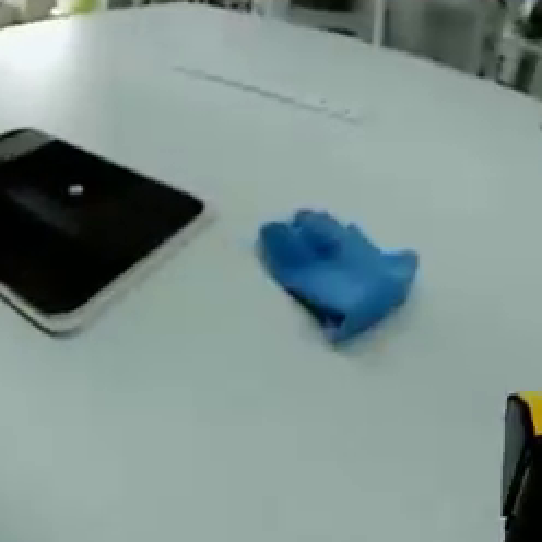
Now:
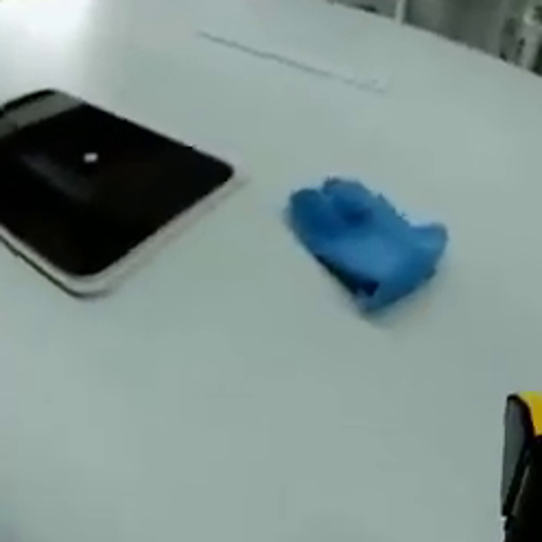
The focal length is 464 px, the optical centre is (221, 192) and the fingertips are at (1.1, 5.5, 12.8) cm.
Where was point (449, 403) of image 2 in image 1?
[423, 429]
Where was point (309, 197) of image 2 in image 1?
[278, 231]
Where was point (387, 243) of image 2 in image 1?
[357, 273]
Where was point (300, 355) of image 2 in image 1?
[270, 388]
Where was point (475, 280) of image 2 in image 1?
[450, 303]
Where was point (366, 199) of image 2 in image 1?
[335, 231]
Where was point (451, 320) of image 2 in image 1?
[427, 345]
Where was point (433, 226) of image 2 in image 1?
[405, 253]
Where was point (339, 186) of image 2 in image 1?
[309, 219]
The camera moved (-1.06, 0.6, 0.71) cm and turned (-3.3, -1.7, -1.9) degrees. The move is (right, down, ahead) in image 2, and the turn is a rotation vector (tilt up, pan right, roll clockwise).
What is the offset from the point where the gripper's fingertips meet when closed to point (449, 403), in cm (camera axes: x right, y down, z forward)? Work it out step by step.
In image 1: (423, 429)
Lens distortion: too large to triangulate
Depth ≈ 19.5 cm
Right of the camera ≈ 11.4 cm
Down from the camera ≈ 10.6 cm
From the fingertips = (right, down, depth) - fingertips = (11.4, 10.6, 19.5) - (1.1, 5.5, 12.8) = (10.3, 5.1, 6.7) cm
If I closed now, would that point be between the fingertips? no
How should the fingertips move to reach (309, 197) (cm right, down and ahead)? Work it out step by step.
In image 1: (278, 231)
Lens distortion: small
Without the rotation = (278, 231) rotated by (3.3, 1.7, 1.9) degrees = (291, 206)
Parallax in x = 291 - 309 = -18 px
Pixels from centre = 291 - 221 = 70 px
Depth = (focal length * move right - pixels from centre * move ahead) / parallax = (464 * (-1.06) - 70 * 0.71) / (-18) = (-491.84 - 49.7) / (-18) = -541.54 / (-18) = 30.1 cm
Right of the camera = (x - centre x) * depth / focal length = (309 - 221) * 30.1 / 464 = 5.7 cm
Down from the camera = (y - centre y) * depth / focal length = (197 - 192) * 30.1 / 464 = 0.3 cm
From the fingertips = (right, down, depth) - fingertips = (5.7, 0.3, 30.1) - (1.1, 5.5, 12.8) = (4.6, -5.2, 17.3) cm
If I closed now, would that point be between the fingertips? no
